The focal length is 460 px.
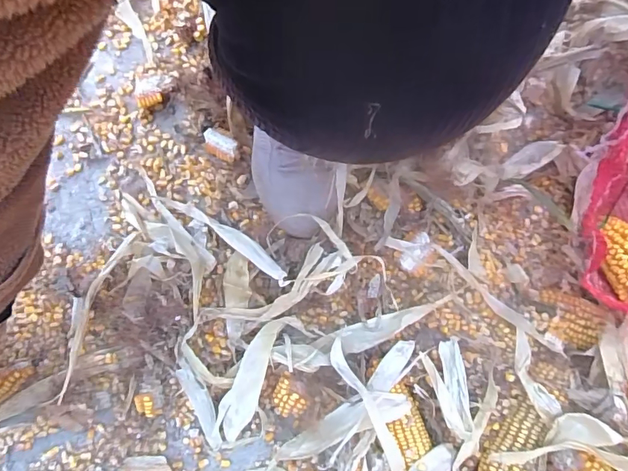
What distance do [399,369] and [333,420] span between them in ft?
0.281

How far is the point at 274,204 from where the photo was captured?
50.8cm

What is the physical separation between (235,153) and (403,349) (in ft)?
0.952

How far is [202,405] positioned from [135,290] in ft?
0.480

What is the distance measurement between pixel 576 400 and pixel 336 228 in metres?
0.286

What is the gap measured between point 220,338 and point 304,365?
100 mm

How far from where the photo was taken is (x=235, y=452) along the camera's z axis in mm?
502

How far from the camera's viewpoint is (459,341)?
484mm

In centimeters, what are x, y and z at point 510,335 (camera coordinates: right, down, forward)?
(20.1, 10.3, 47.5)

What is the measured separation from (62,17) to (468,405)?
455 mm

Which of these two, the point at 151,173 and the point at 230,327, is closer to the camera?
the point at 230,327

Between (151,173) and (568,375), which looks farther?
(151,173)

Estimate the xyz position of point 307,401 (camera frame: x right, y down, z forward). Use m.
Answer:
(-0.008, 0.175, 0.482)

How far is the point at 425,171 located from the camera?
0.490 meters

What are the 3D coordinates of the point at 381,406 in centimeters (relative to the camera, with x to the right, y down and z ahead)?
(6.6, 16.8, 45.0)

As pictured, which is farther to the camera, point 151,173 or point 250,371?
point 151,173

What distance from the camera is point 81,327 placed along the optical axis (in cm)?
47.9

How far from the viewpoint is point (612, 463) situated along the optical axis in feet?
1.330

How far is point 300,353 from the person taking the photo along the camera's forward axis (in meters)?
0.484

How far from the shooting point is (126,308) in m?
0.501

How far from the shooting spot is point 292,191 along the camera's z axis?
504 millimetres
